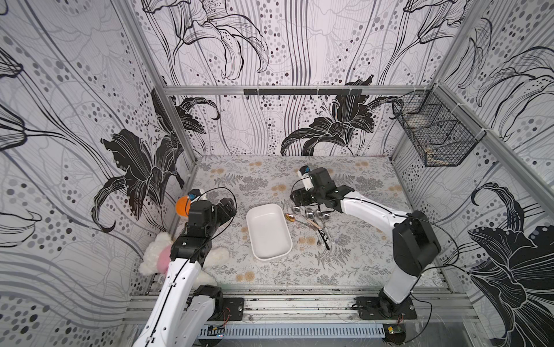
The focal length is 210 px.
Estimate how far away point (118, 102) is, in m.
0.705
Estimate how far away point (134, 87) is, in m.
0.778
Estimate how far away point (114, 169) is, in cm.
68.9
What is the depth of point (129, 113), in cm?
75.4
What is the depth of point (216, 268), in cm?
85.2
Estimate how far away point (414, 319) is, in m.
0.725
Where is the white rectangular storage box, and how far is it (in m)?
(269, 232), 0.940 m
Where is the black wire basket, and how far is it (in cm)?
(436, 126), 91.1 cm
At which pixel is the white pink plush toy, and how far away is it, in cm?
(158, 254), 77.8 cm
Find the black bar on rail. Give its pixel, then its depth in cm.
(247, 92), 92.4 cm
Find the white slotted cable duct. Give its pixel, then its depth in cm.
(340, 329), 71.6 cm
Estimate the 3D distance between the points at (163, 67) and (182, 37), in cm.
15.8
